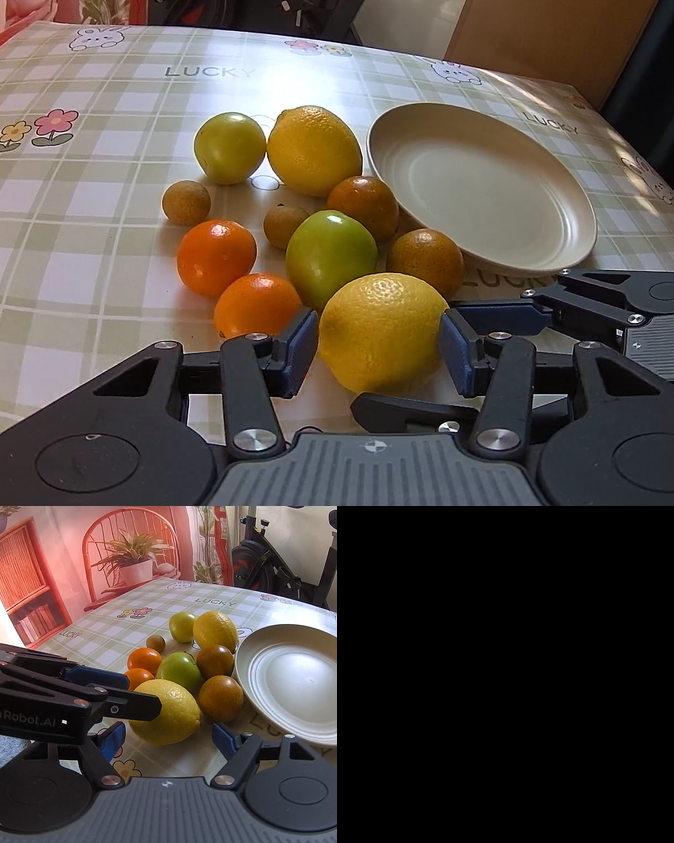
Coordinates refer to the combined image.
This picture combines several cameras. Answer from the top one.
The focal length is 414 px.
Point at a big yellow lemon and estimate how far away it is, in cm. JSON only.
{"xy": [382, 334], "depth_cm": 14.8}
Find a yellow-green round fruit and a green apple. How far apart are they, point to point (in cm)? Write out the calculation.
Yellow-green round fruit: at (229, 147), depth ~ 23.7 cm
Green apple: at (330, 259), depth ~ 19.4 cm
Difference across the image ~ 9.2 cm
Depth difference = 23.7 - 19.4 = 4.3 cm
Straight-line distance = sqrt(difference across the image**2 + depth difference**2) = sqrt(9.2**2 + 4.3**2) = 10.2 cm
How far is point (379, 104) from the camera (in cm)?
39.3
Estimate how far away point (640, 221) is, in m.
0.379
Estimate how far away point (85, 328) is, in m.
0.164
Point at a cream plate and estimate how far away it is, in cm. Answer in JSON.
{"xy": [545, 201], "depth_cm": 33.9}
